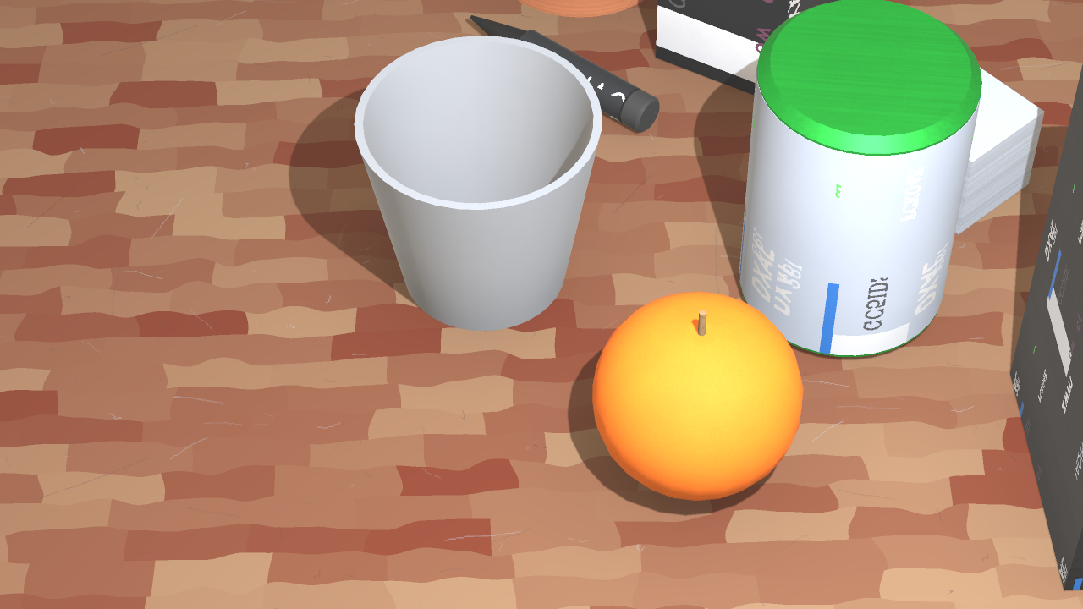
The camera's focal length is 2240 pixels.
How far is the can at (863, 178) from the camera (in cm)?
74.7
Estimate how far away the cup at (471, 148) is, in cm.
79.9
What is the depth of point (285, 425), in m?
0.781
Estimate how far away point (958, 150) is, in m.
0.733
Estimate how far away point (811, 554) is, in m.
0.743
